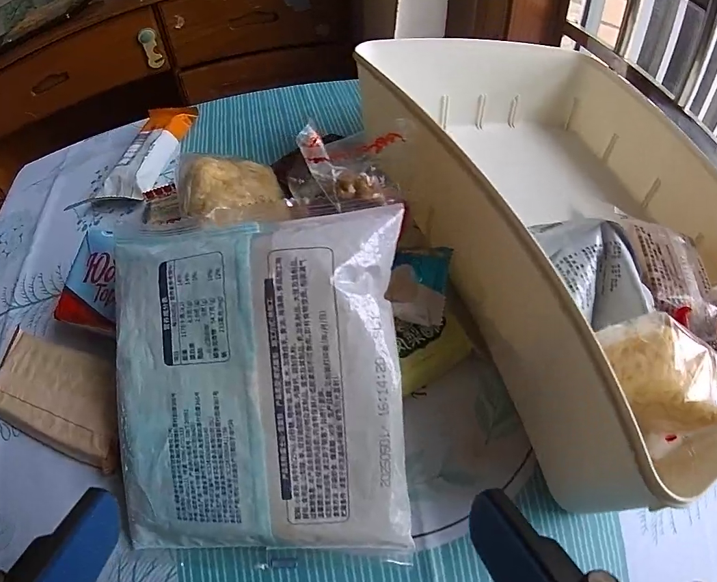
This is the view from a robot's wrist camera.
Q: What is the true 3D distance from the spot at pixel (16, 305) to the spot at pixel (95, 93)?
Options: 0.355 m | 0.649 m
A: 0.649 m
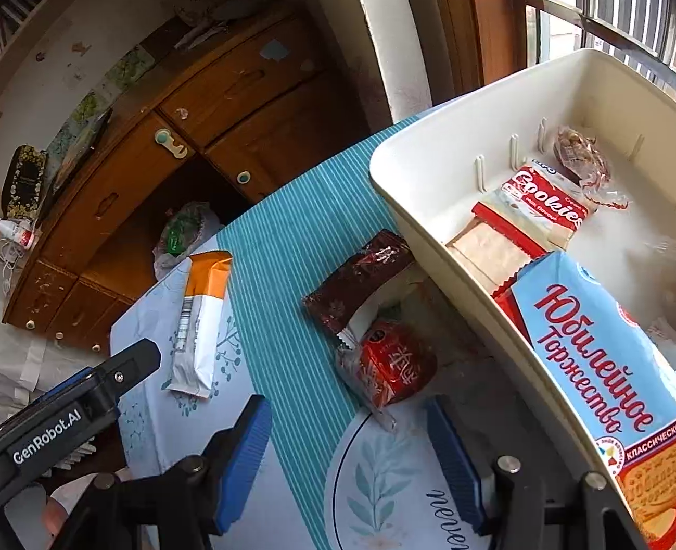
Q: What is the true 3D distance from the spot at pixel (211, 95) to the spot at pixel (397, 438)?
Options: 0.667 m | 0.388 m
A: 0.667 m
